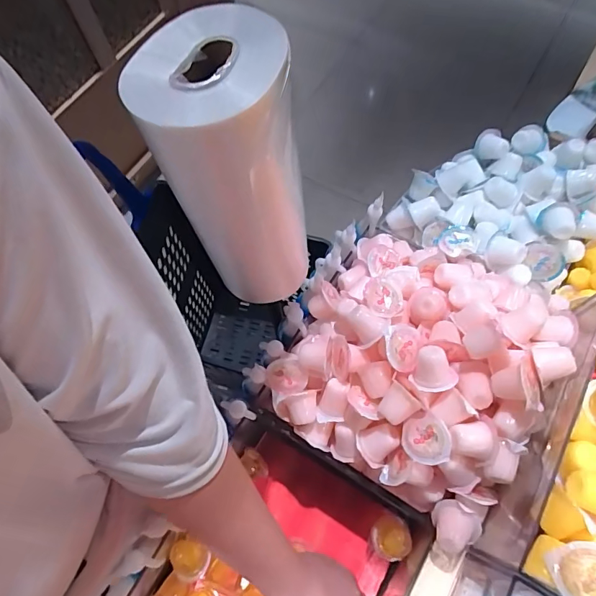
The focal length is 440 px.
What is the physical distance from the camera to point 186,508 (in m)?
0.33

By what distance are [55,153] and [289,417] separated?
37.0cm

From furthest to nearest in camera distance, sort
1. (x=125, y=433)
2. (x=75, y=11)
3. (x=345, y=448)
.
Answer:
1. (x=75, y=11)
2. (x=345, y=448)
3. (x=125, y=433)

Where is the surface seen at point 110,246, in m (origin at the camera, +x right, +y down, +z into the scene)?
(-0.114, -0.031, 0.265)

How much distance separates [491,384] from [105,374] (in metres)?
0.36

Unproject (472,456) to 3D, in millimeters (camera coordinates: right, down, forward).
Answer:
(174, 158, 435)

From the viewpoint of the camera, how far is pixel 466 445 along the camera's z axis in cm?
42.6

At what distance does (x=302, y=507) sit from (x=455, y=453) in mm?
249

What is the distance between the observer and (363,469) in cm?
49.7

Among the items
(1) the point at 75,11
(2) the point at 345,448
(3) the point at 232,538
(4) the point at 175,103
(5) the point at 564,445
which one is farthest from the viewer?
(1) the point at 75,11

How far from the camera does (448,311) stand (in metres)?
0.49

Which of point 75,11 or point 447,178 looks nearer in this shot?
point 447,178

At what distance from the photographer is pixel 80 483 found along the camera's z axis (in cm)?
31.3

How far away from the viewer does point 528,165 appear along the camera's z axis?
62.9cm

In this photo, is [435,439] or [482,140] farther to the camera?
[482,140]

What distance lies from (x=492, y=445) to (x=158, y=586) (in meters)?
0.43

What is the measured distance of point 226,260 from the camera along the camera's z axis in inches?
16.95

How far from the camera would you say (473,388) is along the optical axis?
442mm

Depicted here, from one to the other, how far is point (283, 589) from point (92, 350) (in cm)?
30.0

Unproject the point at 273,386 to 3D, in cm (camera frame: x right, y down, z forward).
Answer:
(-2.9, 10.6, 52.4)

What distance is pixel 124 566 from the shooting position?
0.45m

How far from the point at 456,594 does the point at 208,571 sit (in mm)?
284

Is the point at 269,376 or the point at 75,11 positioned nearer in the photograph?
the point at 269,376
